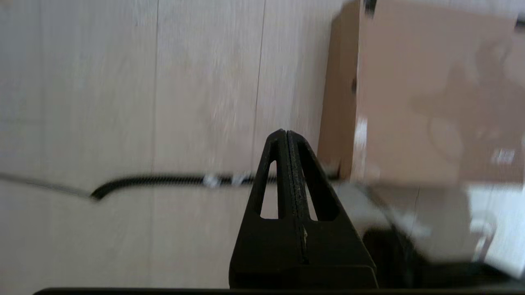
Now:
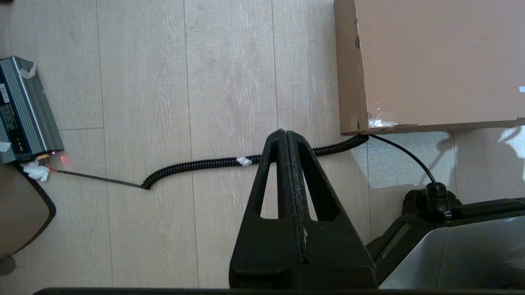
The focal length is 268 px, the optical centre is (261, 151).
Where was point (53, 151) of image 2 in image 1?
out of view
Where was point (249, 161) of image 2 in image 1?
[217, 183]
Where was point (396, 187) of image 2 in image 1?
[360, 221]
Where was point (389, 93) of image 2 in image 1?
[375, 145]
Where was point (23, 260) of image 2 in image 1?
out of view
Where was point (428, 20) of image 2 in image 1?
[427, 71]
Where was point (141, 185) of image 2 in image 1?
[90, 194]
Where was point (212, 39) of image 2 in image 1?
[190, 37]
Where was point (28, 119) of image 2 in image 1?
out of view
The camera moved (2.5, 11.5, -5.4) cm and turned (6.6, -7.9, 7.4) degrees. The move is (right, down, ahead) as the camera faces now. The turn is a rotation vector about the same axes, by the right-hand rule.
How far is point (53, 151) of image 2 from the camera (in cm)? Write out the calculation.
Match in image 1: out of view, so can't triangulate
Depth ≈ 61.1 cm
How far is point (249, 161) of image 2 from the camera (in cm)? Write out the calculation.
Match in image 1: (217, 183)
Lens distortion: small
Without the rotation = (217, 183) rotated by (-6.6, 7.9, -7.4) degrees = (260, 217)
Disparity in y = 217 - 161 = 56 px
Pixels from centre = 217 - 151 = 66 px
Depth = (focal length * move down - pixels from centre * move ahead) / disparity = (268 * 11.5 - 66 * (-5.4)) / 56 = (3082 - (-356.4)) / 56 = 3438.4 / 56 = 61.4 cm
